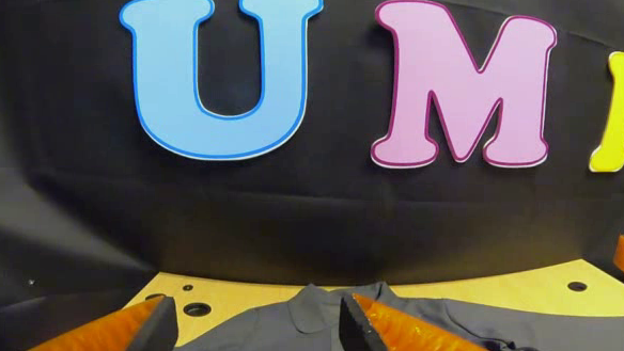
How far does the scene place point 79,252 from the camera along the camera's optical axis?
605 mm

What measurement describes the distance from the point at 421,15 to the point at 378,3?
0.231 feet

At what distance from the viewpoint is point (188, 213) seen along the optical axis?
1.948 feet

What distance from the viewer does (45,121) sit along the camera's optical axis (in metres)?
0.502

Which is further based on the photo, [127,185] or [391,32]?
[127,185]

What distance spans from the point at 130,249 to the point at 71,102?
1.229ft

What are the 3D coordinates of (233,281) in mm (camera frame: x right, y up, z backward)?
(-164, -265, -702)

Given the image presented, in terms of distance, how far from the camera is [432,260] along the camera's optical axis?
0.638 metres

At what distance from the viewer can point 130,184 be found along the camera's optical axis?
560 millimetres

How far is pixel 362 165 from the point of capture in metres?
0.542

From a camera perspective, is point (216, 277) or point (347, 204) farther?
point (216, 277)

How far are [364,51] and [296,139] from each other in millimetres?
186

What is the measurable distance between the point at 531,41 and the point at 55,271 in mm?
1076

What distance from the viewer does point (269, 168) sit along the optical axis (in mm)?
540

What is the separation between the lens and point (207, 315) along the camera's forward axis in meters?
0.567

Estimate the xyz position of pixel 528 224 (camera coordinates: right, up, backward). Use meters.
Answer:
(0.450, -0.122, -0.600)
